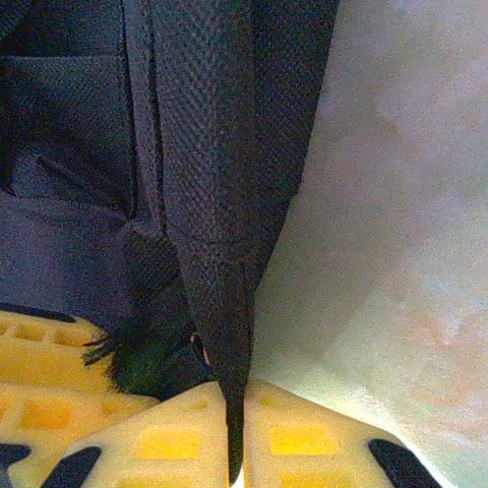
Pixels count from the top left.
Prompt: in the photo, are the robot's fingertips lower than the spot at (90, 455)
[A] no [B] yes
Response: [A] no

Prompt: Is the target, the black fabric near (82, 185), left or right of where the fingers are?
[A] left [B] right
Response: [A] left

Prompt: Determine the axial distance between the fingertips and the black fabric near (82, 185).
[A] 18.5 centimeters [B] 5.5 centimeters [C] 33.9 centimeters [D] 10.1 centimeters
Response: [B] 5.5 centimeters

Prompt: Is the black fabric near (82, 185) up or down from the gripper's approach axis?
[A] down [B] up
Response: [B] up

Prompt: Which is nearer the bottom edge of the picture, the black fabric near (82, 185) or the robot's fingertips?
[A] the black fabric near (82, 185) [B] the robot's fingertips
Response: [B] the robot's fingertips

